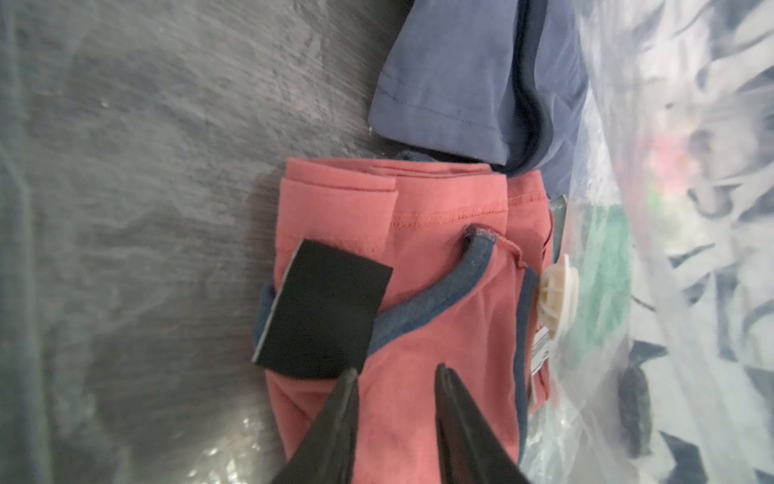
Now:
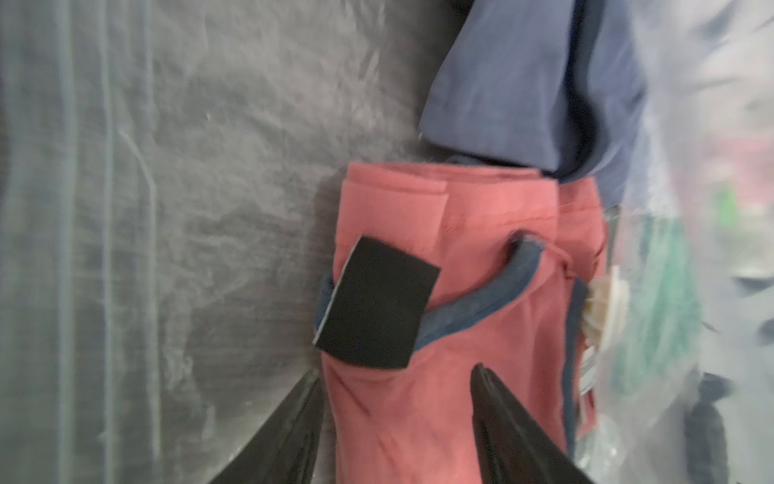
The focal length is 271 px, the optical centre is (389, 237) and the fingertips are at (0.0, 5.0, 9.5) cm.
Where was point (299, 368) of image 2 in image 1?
[237, 389]
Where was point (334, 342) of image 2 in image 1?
[278, 356]
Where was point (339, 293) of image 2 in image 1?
[281, 302]
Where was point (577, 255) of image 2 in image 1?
[526, 245]
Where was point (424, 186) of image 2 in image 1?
[372, 183]
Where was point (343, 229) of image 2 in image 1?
[284, 232]
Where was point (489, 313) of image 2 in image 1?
[445, 308]
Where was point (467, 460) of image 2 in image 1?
[427, 456]
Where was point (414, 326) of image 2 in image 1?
[368, 329]
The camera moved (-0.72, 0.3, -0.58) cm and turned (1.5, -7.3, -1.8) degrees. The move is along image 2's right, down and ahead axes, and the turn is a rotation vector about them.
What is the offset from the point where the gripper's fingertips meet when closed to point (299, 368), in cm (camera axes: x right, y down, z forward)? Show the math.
In image 1: (237, 389)
Lens distortion: small
Corrected for the turn = (237, 389) rotated by (-1.5, 7.3, 1.8) degrees = (273, 385)
Parallax in x = 273 − 299 = -26 px
Pixels from centre = 273 − 389 = -116 px
Depth = (focal length × move right − pixels from centre × move ahead) ÷ parallax = (271 × (-0.72) − (-116) × (-0.58)) ÷ (-26) = (-195.12 − 67.28) ÷ (-26) = -262.4 ÷ (-26) = 10.1 cm
Right of the camera ≈ -3.3 cm
Down from the camera ≈ 4.6 cm
From the fingertips = (right, down, depth) − fingertips = (-3.3, 4.6, 10.1) − (0.0, 5.0, 9.5) = (-3.3, -0.4, 0.6) cm
If I closed now, would that point be between the fingertips? maybe
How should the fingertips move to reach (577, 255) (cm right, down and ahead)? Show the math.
In image 1: (526, 245)
Lens distortion: small
Corrected for the turn = (526, 245) rotated by (-1.5, 7.3, 1.8) degrees = (572, 258)
Parallax in x = 572 − 577 = -5 px, too small to triangulate
Depth by eye ≈ 17.8 cm
Right of the camera = (x − centre x) × depth ÷ focal length = (577 − 389) × 17.8 ÷ 271 = 12.3 cm
Down from the camera = (y − centre y) × depth ÷ focal length = (255 − 237) × 17.8 ÷ 271 = 1.2 cm
From the fingertips = (right, down, depth) − fingertips = (12.3, 1.2, 17.8) − (0.0, 5.0, 9.5) = (12.3, -3.8, 8.3) cm
If I closed now, would that point be between the fingertips? no
